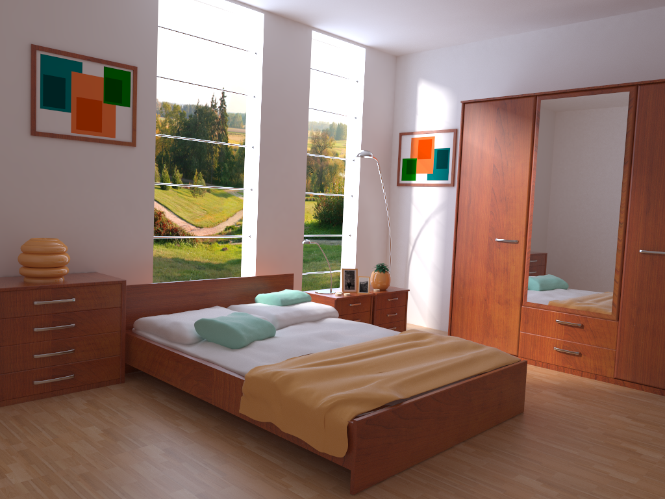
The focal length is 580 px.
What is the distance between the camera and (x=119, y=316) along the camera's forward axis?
3394 millimetres

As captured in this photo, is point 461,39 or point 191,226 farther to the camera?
point 191,226

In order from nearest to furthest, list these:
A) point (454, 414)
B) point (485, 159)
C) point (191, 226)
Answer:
point (454, 414) < point (485, 159) < point (191, 226)

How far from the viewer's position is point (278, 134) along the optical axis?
15.3 feet

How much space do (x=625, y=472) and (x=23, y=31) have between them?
383 centimetres

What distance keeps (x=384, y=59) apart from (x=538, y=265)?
8.35ft

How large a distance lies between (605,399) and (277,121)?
3.09m

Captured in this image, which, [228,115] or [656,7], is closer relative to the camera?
[656,7]

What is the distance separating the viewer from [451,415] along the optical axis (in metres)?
2.68

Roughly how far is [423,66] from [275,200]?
201cm

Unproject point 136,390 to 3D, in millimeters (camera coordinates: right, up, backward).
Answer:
(-1127, -813, -3315)

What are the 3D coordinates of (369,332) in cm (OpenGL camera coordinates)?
(24, -54, -373)

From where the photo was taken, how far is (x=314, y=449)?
237 cm

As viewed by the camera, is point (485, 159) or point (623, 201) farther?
point (485, 159)

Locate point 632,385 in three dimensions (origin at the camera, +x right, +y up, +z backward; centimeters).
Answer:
(197, -89, -378)

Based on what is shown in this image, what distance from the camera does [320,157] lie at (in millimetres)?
7212

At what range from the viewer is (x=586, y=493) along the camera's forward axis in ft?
7.62

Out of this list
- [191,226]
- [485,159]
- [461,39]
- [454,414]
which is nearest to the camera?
[454,414]

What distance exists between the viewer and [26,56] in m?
3.29

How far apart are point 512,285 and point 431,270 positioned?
1146 millimetres

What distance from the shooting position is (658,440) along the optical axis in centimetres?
291

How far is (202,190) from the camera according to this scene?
6.51 metres

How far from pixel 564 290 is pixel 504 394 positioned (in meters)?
1.35
